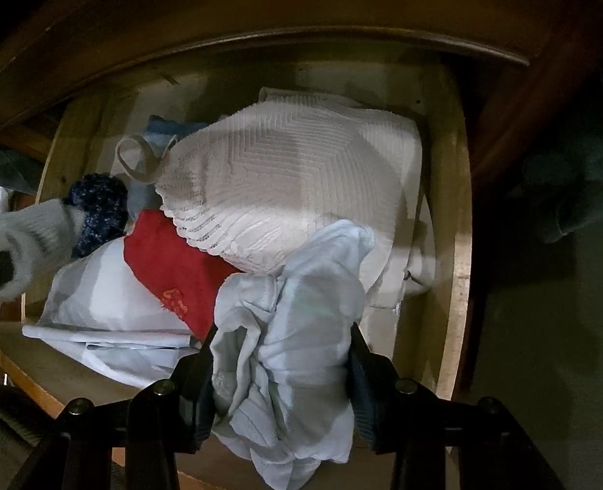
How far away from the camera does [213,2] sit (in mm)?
78

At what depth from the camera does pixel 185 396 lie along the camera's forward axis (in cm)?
7.1

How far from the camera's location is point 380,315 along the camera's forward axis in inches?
8.03

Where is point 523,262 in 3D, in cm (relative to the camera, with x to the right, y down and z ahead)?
(22.9, 1.6, 24.5)

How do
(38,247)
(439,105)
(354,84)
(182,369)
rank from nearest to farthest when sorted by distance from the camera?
(182,369) → (38,247) → (439,105) → (354,84)

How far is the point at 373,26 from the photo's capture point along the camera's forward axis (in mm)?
86

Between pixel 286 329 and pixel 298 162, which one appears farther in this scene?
pixel 298 162

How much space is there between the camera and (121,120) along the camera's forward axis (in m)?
0.279

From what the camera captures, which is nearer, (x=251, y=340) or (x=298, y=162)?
(x=251, y=340)

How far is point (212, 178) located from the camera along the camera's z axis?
15.3 cm

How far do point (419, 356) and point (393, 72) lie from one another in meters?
0.236

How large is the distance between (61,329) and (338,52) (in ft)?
1.032

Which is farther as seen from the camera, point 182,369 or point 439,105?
point 439,105

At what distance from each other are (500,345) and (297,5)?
0.354 m

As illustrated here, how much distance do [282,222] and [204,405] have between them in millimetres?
96

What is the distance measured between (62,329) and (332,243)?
0.601ft

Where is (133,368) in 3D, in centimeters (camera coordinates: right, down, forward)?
(-9.8, 7.2, 14.4)

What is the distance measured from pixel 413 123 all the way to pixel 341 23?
0.126m

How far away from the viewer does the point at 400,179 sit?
193mm

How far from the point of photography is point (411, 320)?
0.651 feet

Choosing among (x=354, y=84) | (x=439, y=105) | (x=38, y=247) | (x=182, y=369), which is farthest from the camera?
(x=354, y=84)

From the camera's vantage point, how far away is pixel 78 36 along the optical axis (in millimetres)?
80

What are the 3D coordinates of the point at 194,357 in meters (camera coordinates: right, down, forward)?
(-0.036, 0.038, 0.092)
